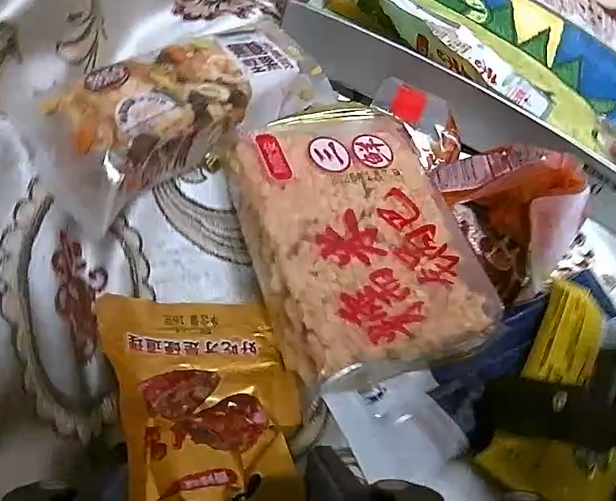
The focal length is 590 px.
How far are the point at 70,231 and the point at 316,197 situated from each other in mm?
82

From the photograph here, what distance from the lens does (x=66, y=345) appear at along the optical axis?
5.71 inches

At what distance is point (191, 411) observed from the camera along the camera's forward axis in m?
0.145

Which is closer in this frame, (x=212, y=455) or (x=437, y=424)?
(x=212, y=455)

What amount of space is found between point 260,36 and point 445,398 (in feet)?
0.540

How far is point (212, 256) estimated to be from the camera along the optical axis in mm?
197

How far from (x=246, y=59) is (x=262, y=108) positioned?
0.023 meters

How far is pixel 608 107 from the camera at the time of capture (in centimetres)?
43.1

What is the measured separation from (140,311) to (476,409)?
0.373ft

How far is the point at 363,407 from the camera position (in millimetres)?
180

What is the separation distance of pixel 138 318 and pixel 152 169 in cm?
5.6

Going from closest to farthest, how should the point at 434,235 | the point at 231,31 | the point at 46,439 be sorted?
the point at 46,439, the point at 434,235, the point at 231,31

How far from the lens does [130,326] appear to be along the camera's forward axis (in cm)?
15.4

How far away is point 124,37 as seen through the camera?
0.258m

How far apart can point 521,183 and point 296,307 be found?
114 millimetres

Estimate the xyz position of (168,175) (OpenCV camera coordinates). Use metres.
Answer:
(-0.048, -0.027, 0.200)

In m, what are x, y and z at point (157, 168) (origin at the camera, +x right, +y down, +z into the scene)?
(-0.049, -0.028, 0.190)

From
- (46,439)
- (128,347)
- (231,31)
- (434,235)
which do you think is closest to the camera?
(46,439)

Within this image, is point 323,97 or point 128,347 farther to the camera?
point 323,97

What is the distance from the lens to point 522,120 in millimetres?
278

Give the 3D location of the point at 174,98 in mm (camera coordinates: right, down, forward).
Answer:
(-43, -52, 191)

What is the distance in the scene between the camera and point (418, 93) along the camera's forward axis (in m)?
0.263
